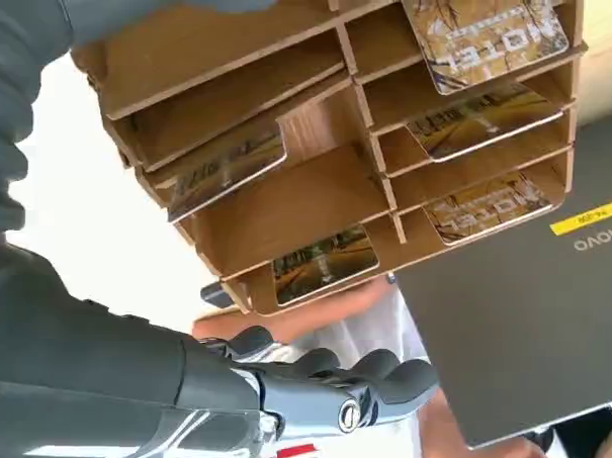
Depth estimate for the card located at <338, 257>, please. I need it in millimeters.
219
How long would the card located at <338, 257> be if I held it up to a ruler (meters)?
0.052
